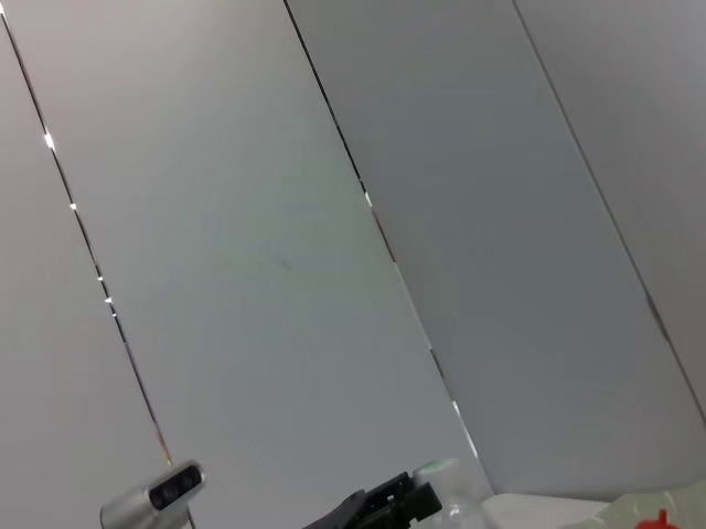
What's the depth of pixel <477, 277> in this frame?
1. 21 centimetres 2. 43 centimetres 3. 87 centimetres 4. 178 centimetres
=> 3.
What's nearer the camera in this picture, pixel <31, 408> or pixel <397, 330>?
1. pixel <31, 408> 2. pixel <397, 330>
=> 1.
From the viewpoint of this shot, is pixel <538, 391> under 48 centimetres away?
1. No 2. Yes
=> 1.
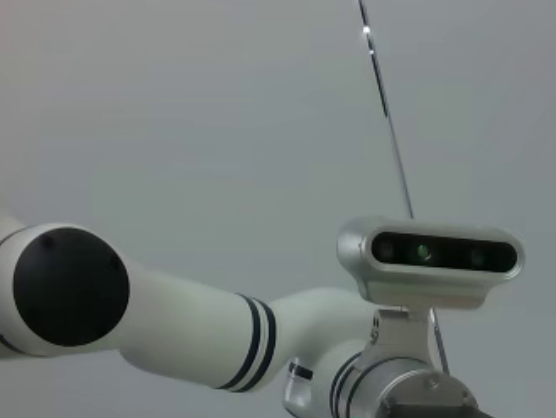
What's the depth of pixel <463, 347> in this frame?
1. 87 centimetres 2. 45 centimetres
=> 1.
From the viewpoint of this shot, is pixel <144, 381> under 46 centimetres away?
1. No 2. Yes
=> 1.
